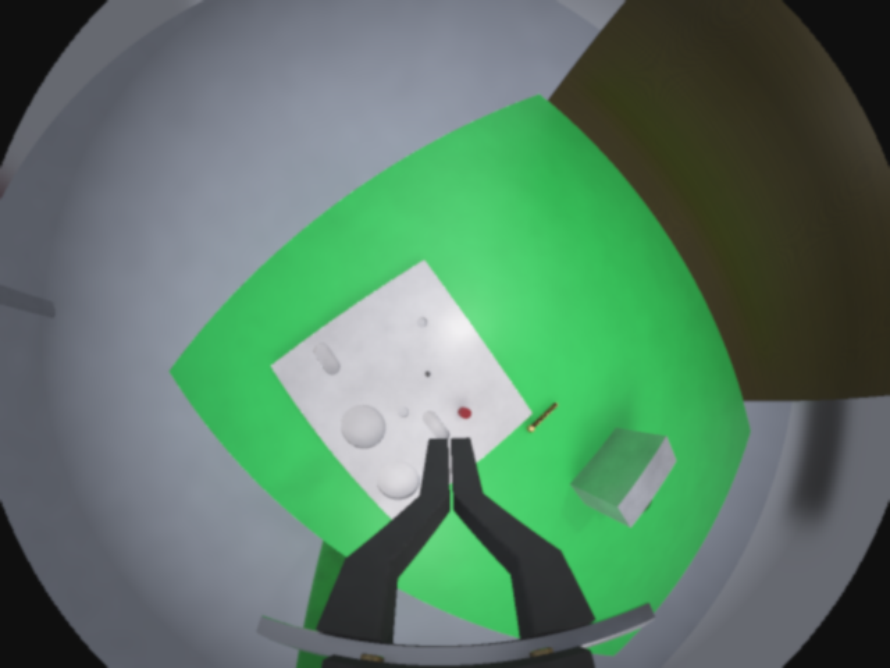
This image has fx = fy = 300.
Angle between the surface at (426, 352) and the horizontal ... 0°
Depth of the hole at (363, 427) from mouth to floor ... 0.007 metres
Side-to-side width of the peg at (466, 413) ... 0.010 metres
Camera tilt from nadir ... 16°
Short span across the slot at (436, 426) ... 0.013 metres
